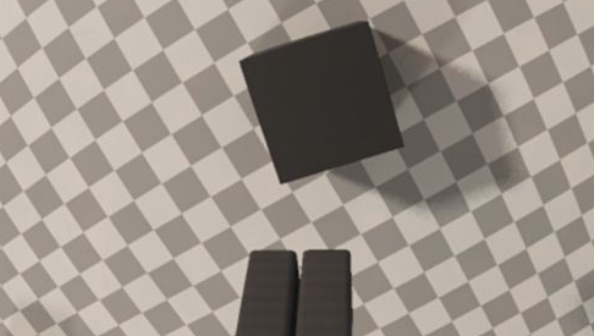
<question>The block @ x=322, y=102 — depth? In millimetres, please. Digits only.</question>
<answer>142</answer>
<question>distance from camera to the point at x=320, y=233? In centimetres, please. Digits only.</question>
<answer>19</answer>
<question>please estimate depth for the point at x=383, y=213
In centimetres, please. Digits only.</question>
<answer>19</answer>
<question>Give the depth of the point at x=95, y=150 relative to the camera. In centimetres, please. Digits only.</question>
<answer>18</answer>
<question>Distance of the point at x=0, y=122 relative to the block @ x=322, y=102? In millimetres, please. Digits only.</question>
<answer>126</answer>
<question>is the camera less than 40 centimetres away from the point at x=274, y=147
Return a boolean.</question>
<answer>True</answer>
